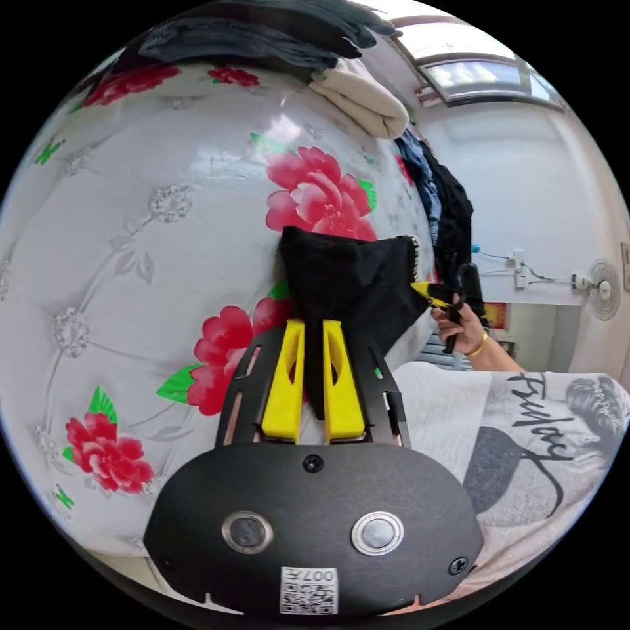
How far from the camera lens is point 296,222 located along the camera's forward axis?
18.0 cm
